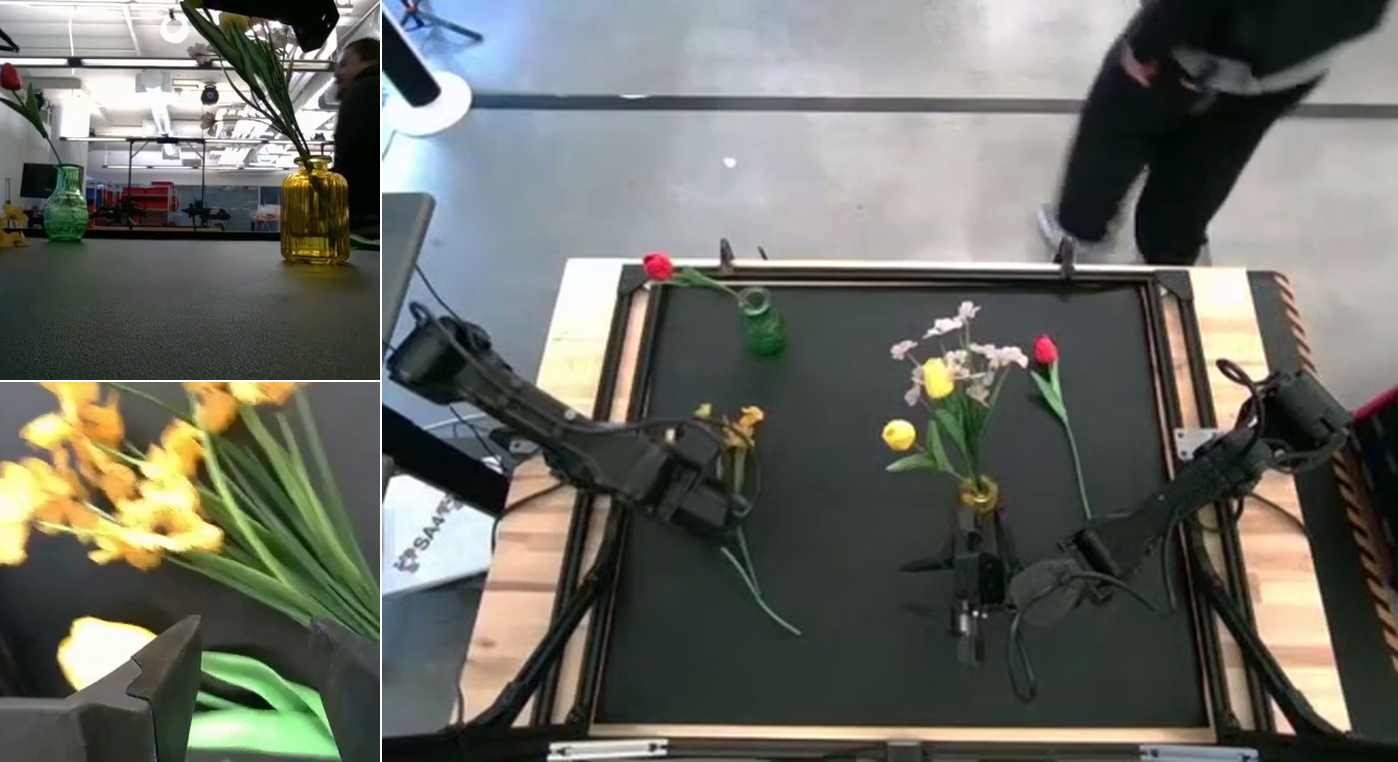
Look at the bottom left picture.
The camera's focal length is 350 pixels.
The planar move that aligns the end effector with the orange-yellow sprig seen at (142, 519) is 1.7 inches left and 1.2 inches up.
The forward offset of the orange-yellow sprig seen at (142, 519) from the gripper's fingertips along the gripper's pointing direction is 1.3 inches.
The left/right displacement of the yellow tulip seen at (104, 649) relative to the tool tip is 2.4 inches left.
